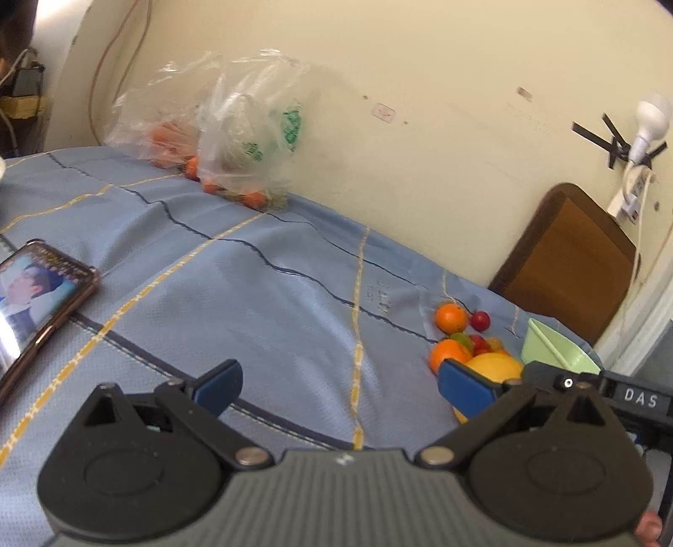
Give the depth of point (544, 149) relative to the camera. Tell me briefly.

441 mm from the camera.

Which sits in front relative to the camera, point (293, 160) or point (194, 245)? Answer in a sentence.

That would be point (194, 245).

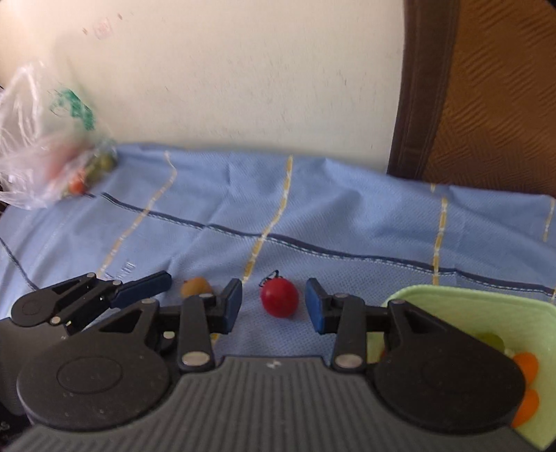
Give the depth of point (281, 61) relative to the camera. Tell me briefly.

198 mm from the camera.

Which sits in front relative to the camera, point (339, 268) or point (234, 228)? Answer in a sentence.

That would be point (339, 268).

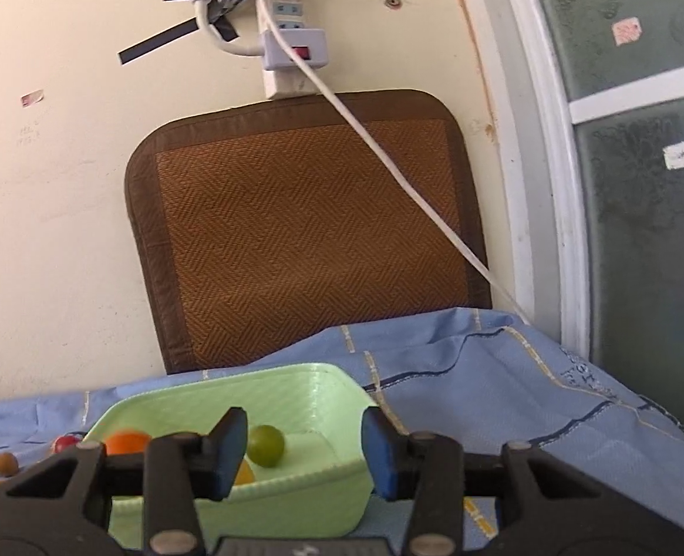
Give the depth of point (399, 273) relative to the camera. Tell me briefly.

487 mm from the camera.

